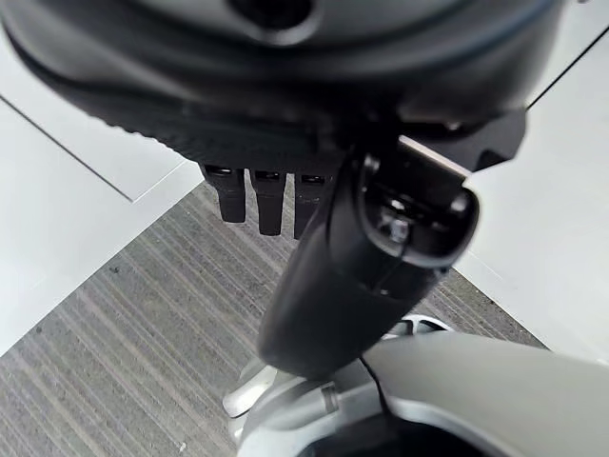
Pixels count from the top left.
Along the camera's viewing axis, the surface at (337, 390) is 2.8in out.
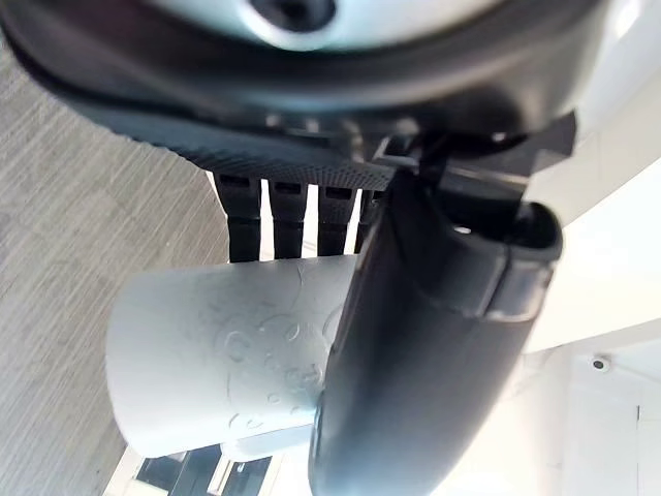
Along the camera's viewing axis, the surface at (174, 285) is 4.3in out.
